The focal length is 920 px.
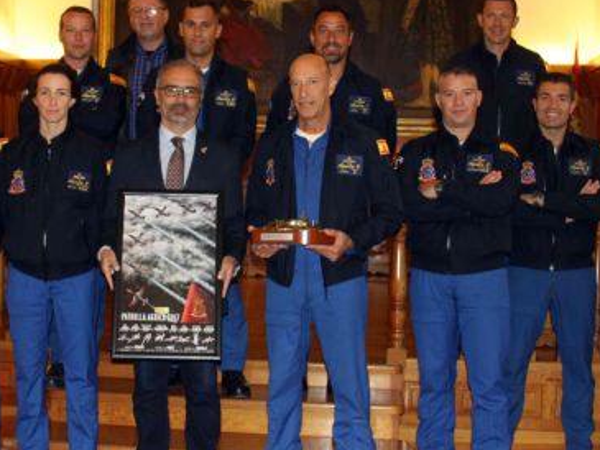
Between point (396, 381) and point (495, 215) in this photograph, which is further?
point (396, 381)

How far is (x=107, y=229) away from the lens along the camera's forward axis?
3.71m

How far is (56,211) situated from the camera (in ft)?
12.4

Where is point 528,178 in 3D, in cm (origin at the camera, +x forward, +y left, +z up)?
(429, -104, 21)

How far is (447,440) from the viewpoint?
4157 mm

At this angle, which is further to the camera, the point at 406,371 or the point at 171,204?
the point at 406,371

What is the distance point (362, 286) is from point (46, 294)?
133 centimetres

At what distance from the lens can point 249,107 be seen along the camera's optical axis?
14.6 ft

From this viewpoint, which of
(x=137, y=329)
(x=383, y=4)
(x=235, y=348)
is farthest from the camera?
(x=383, y=4)

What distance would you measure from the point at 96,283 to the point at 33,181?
0.51 metres

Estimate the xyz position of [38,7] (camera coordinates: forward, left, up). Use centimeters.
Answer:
(1113, 319, 266)

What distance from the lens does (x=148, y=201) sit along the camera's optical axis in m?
3.59

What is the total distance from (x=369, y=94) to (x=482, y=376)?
141 cm

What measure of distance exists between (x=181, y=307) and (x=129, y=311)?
21 centimetres

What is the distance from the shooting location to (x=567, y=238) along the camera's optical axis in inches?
168

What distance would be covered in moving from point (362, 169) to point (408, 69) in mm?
7214

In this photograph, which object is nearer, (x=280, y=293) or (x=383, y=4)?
(x=280, y=293)

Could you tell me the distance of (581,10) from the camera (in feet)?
36.3

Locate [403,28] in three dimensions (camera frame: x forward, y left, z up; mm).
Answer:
(10658, -1179, 2245)

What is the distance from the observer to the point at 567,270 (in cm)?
428

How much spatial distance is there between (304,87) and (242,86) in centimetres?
93

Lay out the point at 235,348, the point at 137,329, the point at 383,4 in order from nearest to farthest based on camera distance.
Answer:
the point at 137,329, the point at 235,348, the point at 383,4

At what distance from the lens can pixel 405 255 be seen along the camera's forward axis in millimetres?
5163
